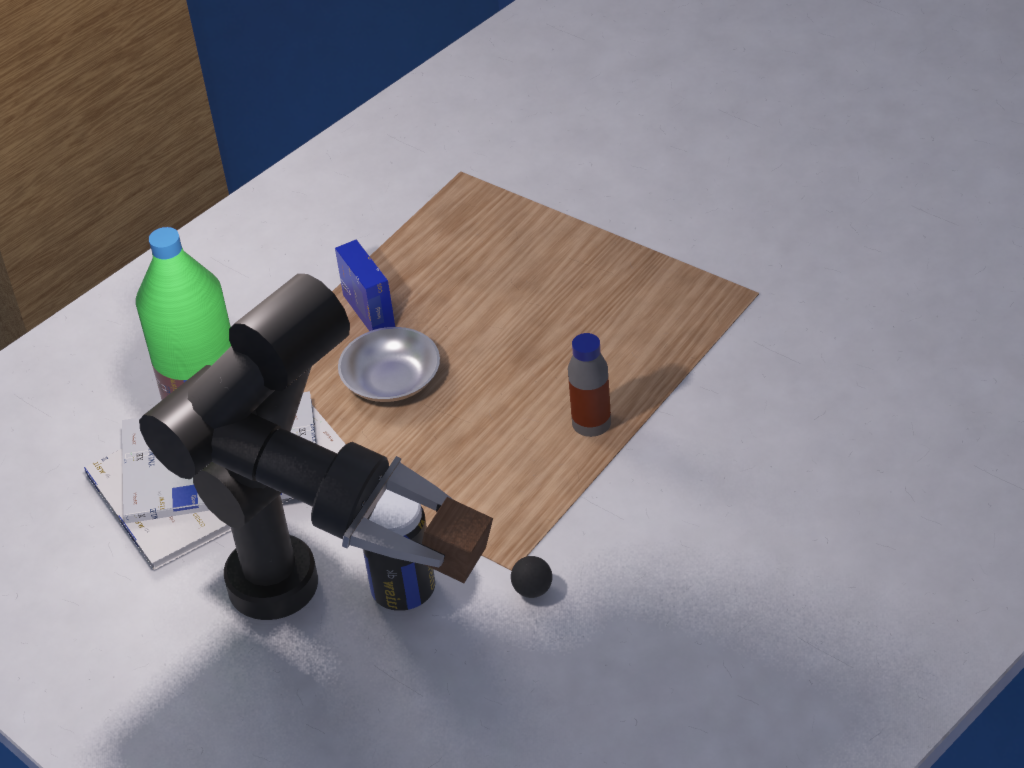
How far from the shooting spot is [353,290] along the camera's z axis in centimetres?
248.9

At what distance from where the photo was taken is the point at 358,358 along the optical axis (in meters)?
2.451

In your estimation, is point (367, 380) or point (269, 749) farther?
point (367, 380)

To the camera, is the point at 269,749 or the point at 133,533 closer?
the point at 269,749

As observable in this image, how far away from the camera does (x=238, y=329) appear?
1.852m

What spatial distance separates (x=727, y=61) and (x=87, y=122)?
117.3cm

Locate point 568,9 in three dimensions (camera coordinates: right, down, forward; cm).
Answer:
(7.6, -50.6, 291.7)

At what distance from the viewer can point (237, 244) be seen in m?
2.628

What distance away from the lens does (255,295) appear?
2.560 metres

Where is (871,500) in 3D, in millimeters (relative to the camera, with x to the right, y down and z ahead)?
(377, 122, 2263)

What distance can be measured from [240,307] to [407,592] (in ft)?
1.711

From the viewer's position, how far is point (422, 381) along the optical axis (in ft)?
7.949

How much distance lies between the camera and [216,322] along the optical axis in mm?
2179

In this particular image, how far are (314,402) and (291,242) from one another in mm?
281

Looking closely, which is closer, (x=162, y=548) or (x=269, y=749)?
(x=269, y=749)

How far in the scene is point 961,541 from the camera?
2.215m

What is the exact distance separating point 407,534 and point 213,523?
0.879 ft
